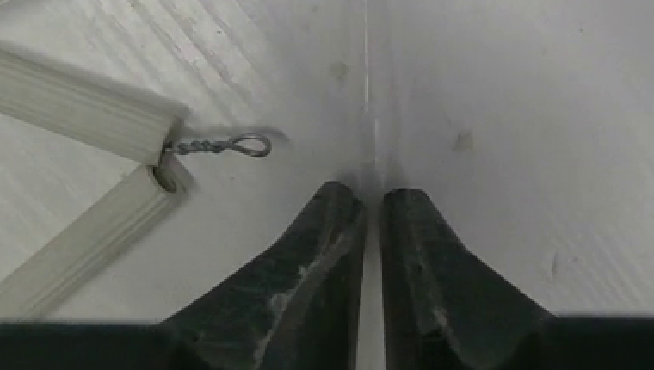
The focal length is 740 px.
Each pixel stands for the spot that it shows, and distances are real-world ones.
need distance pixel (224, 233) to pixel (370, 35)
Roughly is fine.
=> Approximately 51 millimeters.
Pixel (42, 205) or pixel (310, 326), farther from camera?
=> Pixel (42, 205).
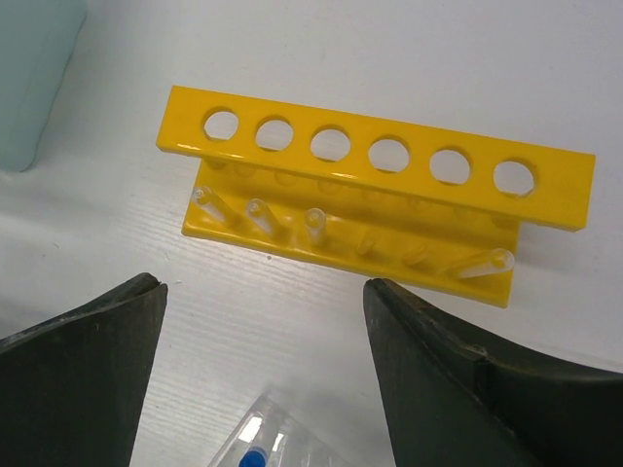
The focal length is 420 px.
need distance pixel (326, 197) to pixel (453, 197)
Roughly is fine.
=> Approximately 102 millimeters.
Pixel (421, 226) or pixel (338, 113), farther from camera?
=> Pixel (421, 226).
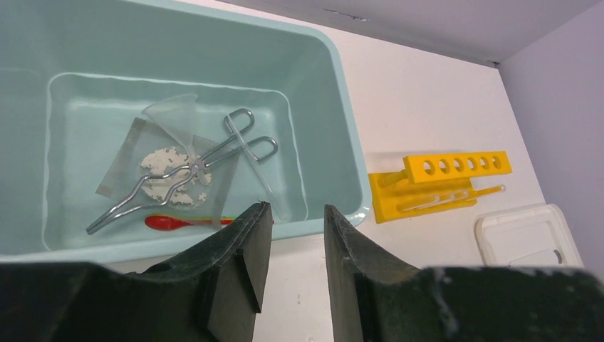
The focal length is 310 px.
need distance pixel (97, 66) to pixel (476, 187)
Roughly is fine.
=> Approximately 636 millimeters.
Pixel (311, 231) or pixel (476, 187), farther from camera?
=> Pixel (476, 187).
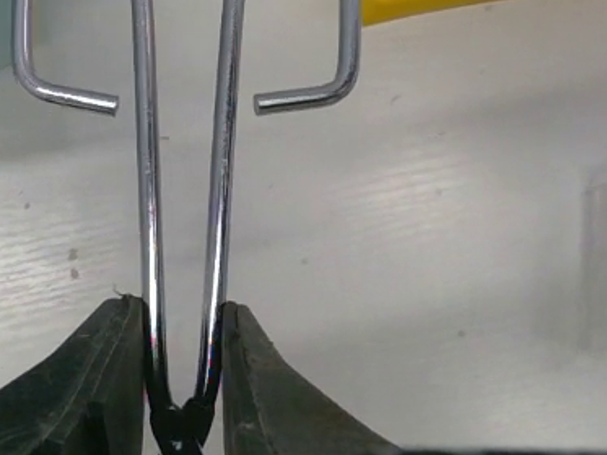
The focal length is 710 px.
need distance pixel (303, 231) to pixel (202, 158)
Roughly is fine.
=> Approximately 53 millimeters.
